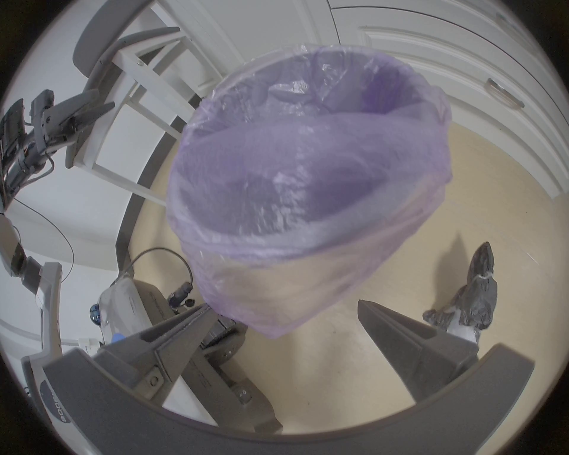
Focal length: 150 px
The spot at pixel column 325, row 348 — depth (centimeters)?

23.9 centimeters

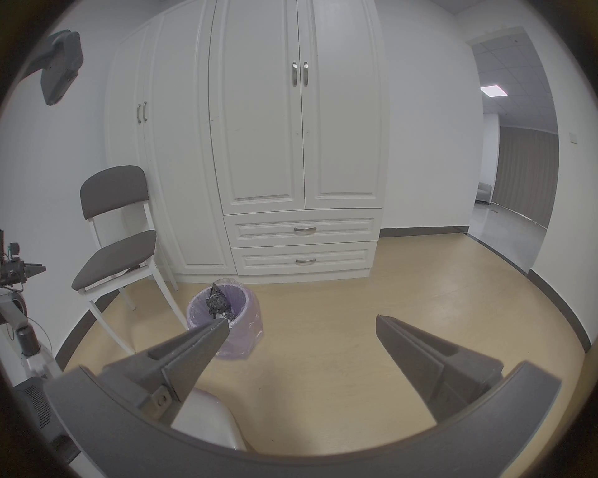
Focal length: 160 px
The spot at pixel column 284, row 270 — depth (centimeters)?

90.2 centimeters

